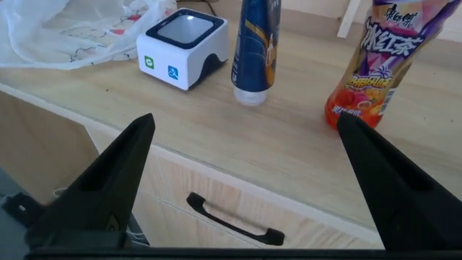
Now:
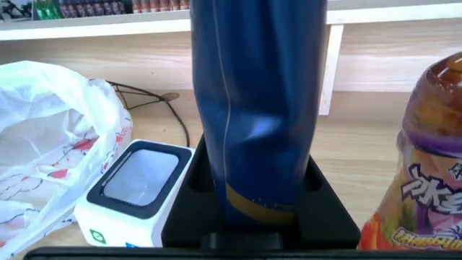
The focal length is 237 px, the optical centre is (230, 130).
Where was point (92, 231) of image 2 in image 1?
[146, 57]
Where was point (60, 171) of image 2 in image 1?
[118, 30]
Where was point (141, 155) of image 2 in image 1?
[184, 18]
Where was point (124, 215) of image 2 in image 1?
[171, 45]
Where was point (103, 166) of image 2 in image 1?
hidden
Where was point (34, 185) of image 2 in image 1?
[100, 35]
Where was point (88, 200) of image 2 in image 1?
[147, 34]
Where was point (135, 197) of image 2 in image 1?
[179, 39]
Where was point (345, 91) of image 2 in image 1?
hidden
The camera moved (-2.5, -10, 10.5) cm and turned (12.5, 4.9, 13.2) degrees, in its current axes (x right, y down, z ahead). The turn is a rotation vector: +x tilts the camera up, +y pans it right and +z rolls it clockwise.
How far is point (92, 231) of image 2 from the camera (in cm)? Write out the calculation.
Same point in image 1: (146, 57)
Lens distortion: small
With the camera's turn undone = (146, 57) rotated by (-12.5, -4.9, -13.2) degrees = (117, 132)
Disparity in y = 132 - 231 = -99 px
Pixels from centre = 132 - 130 = 2 px
Depth = (focal length * move down - pixels from centre * move ahead) / disparity = (237 * (-10) - 2 * 10.5) / (-99) = (-2370 - 21) / (-99) = -2391 / (-99) = 24.2 cm
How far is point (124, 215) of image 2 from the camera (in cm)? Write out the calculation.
Same point in image 1: (171, 45)
Lens distortion: small
With the camera's turn undone = (171, 45) rotated by (-12.5, -4.9, -13.2) degrees = (140, 115)
Disparity in y = 115 - 215 = -100 px
Pixels from centre = 115 - 130 = -15 px
Depth = (focal length * move down - pixels from centre * move ahead) / disparity = (237 * (-10) - (-15) * 10.5) / (-100) = (-2370 - (-157.5)) / (-100) = -2212.5 / (-100) = 22.1 cm
